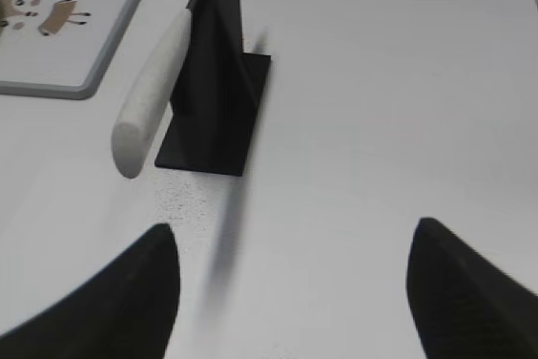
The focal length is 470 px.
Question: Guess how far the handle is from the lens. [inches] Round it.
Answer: 10 inches.

